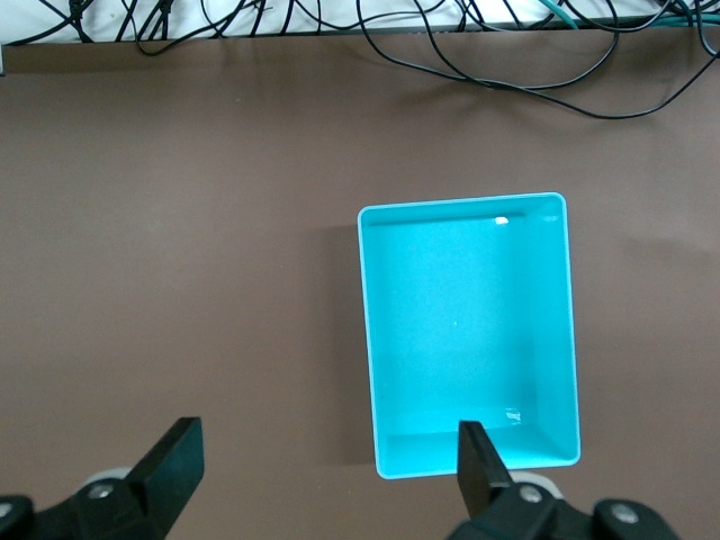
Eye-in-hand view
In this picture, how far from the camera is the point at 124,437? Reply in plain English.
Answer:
Somewhere near 610 millimeters.
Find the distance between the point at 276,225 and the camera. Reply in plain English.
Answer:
606 millimeters, roughly.
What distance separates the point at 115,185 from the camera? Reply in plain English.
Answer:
The camera is 607 millimeters from the point at 115,185.
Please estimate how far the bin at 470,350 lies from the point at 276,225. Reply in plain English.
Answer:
Best guess: 321 millimeters.
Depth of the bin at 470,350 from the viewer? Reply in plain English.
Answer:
604 millimeters, roughly.
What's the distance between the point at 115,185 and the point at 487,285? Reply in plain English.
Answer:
I'd say 539 millimeters.
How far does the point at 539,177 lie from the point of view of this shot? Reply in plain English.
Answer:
602 millimeters or so.
